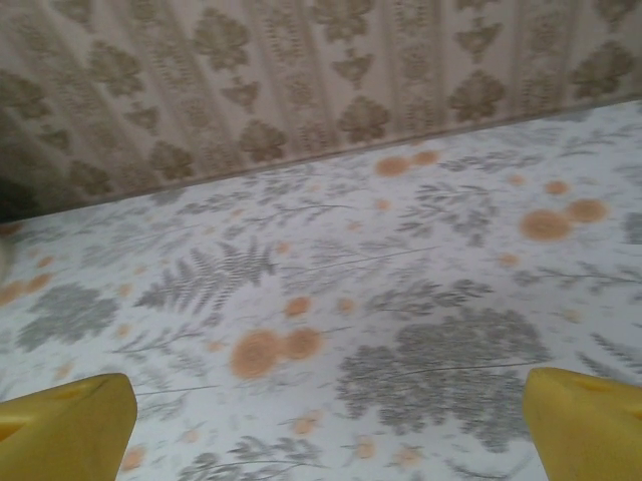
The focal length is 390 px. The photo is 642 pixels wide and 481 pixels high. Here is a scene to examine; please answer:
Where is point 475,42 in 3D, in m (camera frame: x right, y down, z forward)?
(0.172, -0.223, 0.438)

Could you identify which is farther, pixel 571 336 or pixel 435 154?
pixel 435 154

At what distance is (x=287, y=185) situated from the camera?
493 mm

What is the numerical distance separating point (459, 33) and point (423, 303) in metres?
0.308

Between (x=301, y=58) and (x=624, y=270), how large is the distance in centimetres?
38.5

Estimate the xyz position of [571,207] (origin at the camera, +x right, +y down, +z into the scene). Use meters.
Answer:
(0.229, -0.030, 0.359)

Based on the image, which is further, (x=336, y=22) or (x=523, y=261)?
(x=336, y=22)

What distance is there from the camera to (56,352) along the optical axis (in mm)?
395

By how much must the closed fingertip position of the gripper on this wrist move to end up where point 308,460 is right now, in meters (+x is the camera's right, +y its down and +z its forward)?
(-0.012, 0.116, 0.174)

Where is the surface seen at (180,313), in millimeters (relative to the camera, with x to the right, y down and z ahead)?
(-144, 73, 390)

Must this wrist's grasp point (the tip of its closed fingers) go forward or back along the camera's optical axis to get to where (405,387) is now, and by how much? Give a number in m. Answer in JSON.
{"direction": "forward", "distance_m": 0.192}

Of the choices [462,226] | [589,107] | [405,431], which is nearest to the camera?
[405,431]

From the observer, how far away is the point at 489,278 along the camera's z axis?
331 mm

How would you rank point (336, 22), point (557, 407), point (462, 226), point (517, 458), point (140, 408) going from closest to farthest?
point (557, 407) < point (517, 458) < point (140, 408) < point (462, 226) < point (336, 22)

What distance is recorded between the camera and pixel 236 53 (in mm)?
455

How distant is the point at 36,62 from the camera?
469mm

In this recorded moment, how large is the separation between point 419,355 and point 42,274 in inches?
18.69

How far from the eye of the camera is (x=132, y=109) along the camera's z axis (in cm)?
51.0

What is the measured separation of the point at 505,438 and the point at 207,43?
0.477 m

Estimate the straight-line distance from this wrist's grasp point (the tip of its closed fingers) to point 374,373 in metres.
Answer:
0.218

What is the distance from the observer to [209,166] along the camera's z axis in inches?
22.50

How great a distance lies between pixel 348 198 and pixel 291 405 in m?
0.235

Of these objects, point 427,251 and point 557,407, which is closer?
point 557,407

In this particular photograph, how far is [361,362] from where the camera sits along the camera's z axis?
30.7 centimetres

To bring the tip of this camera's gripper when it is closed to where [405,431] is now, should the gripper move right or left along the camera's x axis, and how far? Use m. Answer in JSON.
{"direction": "right", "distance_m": 0.054}

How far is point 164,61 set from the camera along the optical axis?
46.3 centimetres

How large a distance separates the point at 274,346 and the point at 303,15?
1.142ft
